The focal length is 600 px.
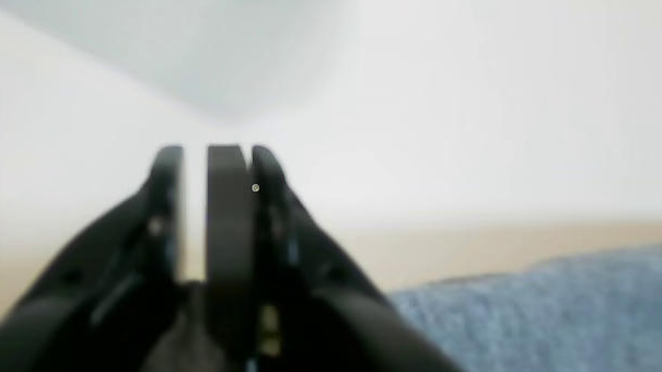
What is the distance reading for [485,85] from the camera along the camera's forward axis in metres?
0.255

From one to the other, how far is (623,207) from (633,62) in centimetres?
6.4

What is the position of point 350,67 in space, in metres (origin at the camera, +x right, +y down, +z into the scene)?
(0.006, -0.046, 0.243)

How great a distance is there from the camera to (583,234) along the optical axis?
0.246m

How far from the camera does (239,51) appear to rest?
0.234 m

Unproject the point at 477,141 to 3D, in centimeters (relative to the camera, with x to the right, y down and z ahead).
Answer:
(5.4, -1.7, 24.7)

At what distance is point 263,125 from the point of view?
0.746 feet

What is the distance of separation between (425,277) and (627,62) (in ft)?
0.423

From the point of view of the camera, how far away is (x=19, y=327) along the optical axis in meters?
0.069

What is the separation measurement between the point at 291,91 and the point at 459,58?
0.070 m

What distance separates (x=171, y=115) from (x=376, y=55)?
0.086 meters

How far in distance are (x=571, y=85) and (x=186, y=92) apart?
0.508 feet

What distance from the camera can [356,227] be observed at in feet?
0.737

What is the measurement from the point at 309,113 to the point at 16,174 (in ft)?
0.366

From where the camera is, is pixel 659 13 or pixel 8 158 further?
pixel 659 13

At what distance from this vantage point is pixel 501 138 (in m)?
0.250

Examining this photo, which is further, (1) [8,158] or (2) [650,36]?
(2) [650,36]

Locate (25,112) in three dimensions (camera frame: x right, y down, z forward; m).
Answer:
(-0.113, -0.028, 0.205)

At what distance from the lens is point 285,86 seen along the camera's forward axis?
0.234m

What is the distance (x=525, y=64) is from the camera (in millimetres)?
263
